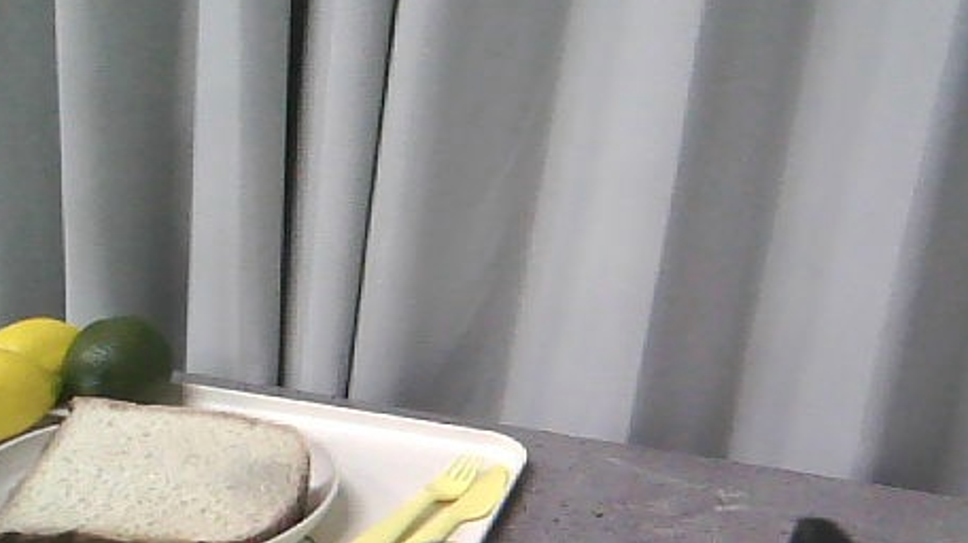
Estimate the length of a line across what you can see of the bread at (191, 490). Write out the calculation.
Actual span ≈ 13.8 cm
Edge pixels: (27, 475), (304, 501)
Span in pixels = √((304 − 27)² + (501 − 475)²) = 278 px
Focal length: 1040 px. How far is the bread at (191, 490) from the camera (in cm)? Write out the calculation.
Depth = focal length × actual span ÷ span in pixels = 1040 × 13.8 ÷ 278 = 51.6 cm
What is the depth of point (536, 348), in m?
0.82
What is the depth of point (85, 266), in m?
0.80
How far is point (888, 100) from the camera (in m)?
0.71
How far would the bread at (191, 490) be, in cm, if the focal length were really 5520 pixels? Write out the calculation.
Depth = focal length × actual span ÷ span in pixels = 5520 × 13.8 ÷ 278 = 274.0 cm
